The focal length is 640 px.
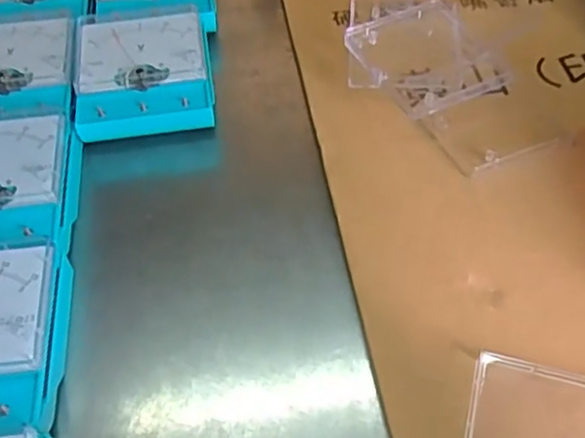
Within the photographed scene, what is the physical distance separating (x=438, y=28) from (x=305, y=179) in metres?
0.171

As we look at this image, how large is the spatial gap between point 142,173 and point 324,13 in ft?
0.705

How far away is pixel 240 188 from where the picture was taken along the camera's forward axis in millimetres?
445

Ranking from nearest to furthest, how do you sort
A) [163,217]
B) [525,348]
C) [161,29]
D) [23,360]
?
[23,360] < [525,348] < [163,217] < [161,29]

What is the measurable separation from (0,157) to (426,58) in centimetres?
32.1

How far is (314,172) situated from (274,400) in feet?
0.544

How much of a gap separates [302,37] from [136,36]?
136 millimetres

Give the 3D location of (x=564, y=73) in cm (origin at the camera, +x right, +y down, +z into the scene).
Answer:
(20.8, -11.1, 49.8)

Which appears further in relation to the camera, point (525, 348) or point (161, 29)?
point (161, 29)

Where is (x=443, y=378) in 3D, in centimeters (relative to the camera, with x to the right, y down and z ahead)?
(8.3, 8.7, 35.2)

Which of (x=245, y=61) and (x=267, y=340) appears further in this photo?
(x=245, y=61)

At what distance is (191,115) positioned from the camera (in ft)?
1.519

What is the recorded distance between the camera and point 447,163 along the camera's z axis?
44.1cm

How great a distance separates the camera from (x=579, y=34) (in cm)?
52.5

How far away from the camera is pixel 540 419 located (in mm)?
339

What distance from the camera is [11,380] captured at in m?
0.331

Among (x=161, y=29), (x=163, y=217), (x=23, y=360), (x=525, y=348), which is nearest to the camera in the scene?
(x=23, y=360)

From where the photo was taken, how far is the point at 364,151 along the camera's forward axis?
449mm

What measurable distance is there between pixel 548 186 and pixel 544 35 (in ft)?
0.533

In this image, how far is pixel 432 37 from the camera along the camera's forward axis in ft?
1.645

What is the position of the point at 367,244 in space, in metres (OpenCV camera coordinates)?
(0.047, 0.016, 0.408)

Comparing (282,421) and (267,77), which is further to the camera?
(267,77)

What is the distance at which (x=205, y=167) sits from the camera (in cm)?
46.4
